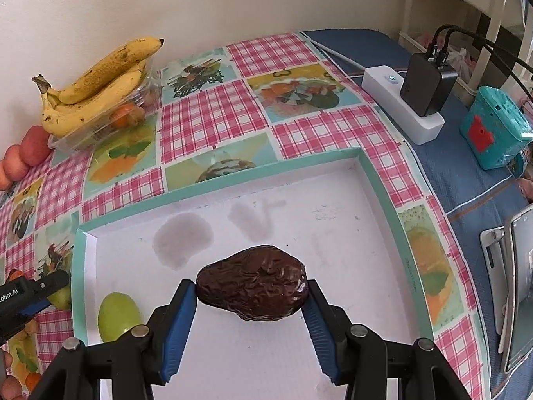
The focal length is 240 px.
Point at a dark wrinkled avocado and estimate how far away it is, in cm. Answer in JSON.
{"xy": [261, 282], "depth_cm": 9.7}
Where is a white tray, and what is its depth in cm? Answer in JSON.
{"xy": [248, 386], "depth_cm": 15.3}
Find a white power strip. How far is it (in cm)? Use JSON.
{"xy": [383, 82], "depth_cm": 21.4}
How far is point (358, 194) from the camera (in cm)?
19.5
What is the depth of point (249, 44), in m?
0.322
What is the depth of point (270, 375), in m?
0.154
